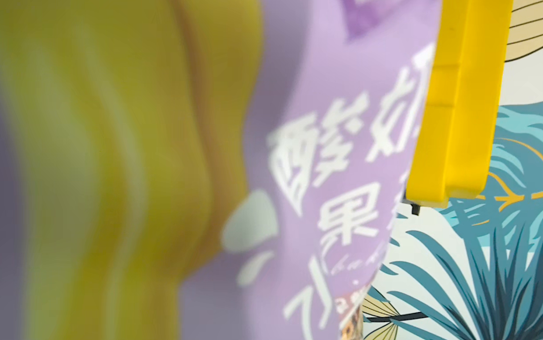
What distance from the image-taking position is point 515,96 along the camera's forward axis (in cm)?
43.7

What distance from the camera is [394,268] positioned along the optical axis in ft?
1.90

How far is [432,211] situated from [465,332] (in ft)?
0.74

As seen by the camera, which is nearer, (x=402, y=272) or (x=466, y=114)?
(x=466, y=114)

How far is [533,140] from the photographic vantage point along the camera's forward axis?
17.12 inches

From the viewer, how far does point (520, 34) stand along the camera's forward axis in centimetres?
42.1

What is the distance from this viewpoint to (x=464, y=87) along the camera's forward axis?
217 mm

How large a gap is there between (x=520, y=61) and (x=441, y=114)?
13.09 inches

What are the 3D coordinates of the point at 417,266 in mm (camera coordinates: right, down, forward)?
(279, 172, 557)

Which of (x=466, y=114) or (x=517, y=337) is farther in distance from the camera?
(x=517, y=337)

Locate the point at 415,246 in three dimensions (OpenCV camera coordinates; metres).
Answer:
(0.270, 0.134, 0.552)

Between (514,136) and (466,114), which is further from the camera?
(514,136)

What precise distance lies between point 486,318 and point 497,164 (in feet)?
0.85

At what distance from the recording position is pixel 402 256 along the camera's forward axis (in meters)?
0.57

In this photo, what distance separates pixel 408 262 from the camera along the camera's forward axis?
56.4 centimetres

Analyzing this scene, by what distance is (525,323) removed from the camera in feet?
1.58

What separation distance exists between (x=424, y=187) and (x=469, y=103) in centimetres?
6.4
